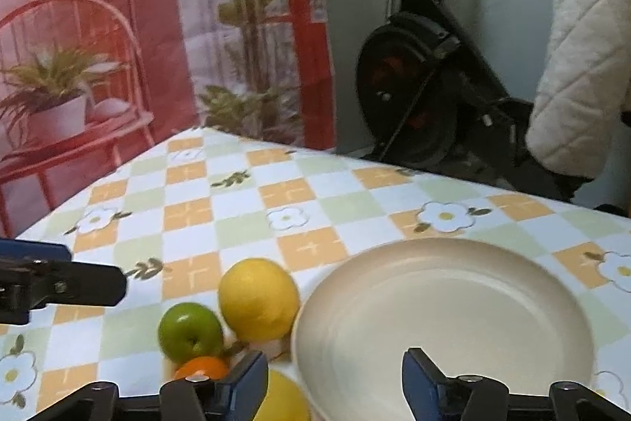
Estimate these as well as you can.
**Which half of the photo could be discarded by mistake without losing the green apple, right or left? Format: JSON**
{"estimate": "right"}

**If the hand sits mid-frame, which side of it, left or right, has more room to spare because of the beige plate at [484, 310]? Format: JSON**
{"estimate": "left"}

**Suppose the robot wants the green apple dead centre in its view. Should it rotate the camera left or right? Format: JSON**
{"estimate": "left"}

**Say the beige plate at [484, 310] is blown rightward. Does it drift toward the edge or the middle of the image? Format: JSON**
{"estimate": "the edge"}

